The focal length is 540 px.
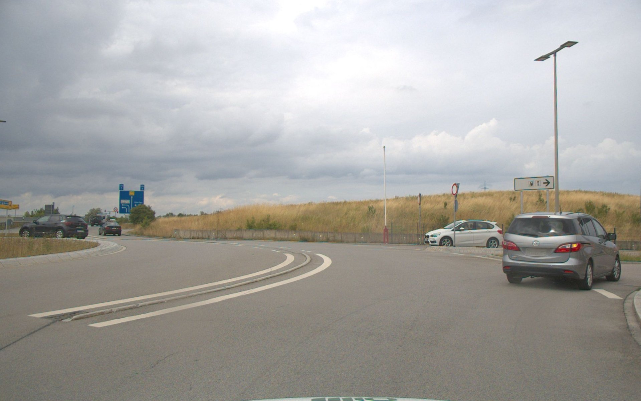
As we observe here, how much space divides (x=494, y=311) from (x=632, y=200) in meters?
56.9

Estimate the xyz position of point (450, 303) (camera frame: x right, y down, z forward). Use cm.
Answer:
(217, 177, 936)

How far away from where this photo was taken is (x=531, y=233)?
1120 cm

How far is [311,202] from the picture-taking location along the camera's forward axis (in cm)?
5953

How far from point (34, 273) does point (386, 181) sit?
78.6 feet

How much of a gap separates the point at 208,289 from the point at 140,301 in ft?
5.46

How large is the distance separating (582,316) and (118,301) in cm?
751

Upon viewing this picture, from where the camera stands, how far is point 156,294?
10015 millimetres

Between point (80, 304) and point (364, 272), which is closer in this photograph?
point (80, 304)

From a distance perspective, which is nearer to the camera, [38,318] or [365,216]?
[38,318]

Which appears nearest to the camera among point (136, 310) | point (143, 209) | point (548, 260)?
point (136, 310)

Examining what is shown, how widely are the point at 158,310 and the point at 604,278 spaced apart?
11102 millimetres

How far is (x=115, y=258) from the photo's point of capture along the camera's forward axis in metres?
17.9

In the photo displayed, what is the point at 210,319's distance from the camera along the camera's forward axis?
776 centimetres

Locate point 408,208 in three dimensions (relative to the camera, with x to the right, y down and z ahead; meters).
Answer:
(7.64, 0.95, 49.93)

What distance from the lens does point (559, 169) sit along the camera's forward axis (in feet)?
71.1

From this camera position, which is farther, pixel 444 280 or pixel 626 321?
pixel 444 280

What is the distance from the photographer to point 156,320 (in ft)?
24.8

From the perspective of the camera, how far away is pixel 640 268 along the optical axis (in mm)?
17989

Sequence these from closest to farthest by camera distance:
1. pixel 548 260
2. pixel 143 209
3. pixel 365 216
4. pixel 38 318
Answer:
1. pixel 38 318
2. pixel 548 260
3. pixel 365 216
4. pixel 143 209

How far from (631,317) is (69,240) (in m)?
24.7

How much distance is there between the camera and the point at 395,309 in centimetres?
851

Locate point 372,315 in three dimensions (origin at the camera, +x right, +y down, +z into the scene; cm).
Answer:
(71, 169, 809)
